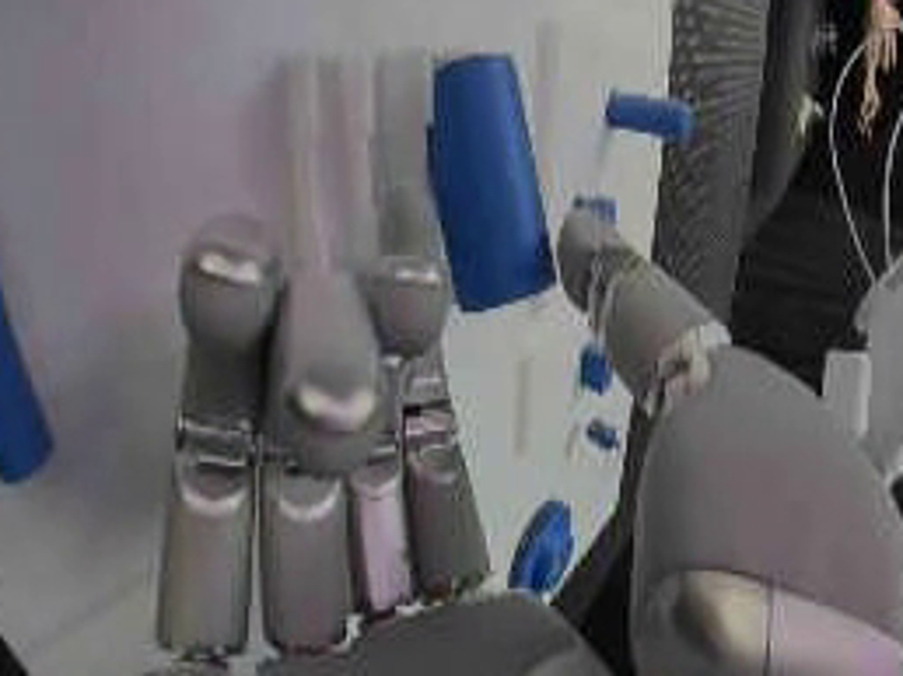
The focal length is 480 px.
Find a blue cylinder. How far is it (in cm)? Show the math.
Position in the image: (495, 173)
Edge pixels: (437, 192), (536, 172)
Apparent size = √((536 − 437)² + (192 − 172)²) = 101 px
Actual size ≈ 2.9 cm
Depth = focal length × actual size / apparent size = 480 × 2.9 / 101 = 13.8 cm
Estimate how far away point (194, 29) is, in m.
0.089
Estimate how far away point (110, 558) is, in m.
0.096
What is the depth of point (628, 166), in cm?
27.4
